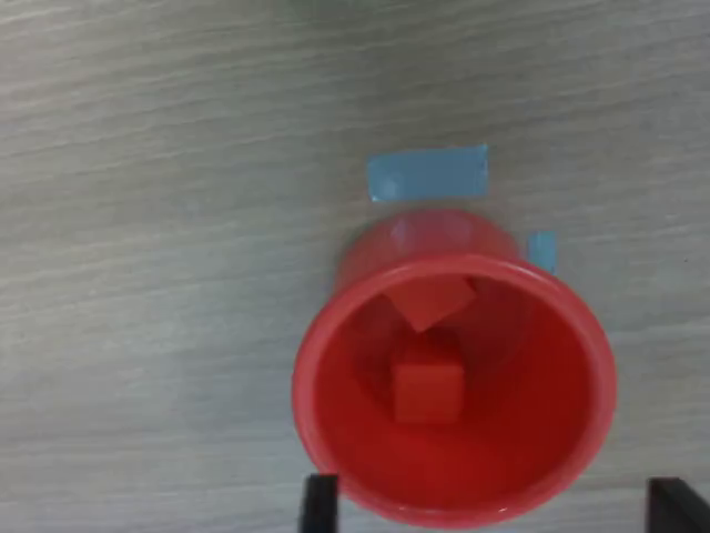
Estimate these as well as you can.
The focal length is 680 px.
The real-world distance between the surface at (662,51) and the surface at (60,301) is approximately 240 mm.
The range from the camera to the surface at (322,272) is 265 mm.
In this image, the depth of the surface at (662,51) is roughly 231 mm.
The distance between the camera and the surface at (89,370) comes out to 284 mm.
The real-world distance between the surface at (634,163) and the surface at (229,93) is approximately 147 mm.
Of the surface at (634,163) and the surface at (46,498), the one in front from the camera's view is the surface at (634,163).
